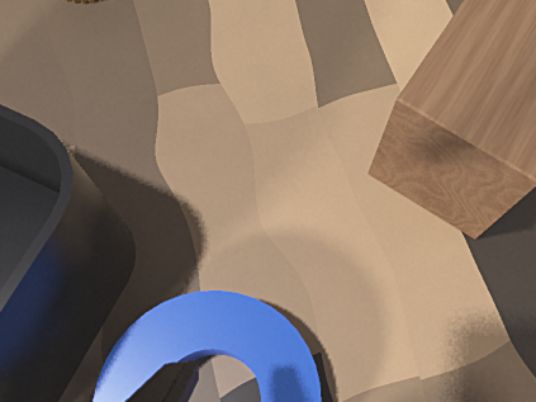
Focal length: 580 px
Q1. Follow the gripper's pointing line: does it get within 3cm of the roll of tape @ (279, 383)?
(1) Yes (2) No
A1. (2)

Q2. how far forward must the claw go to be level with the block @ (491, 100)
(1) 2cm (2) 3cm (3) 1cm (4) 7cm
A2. (4)

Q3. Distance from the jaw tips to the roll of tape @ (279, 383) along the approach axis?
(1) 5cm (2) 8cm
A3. (1)

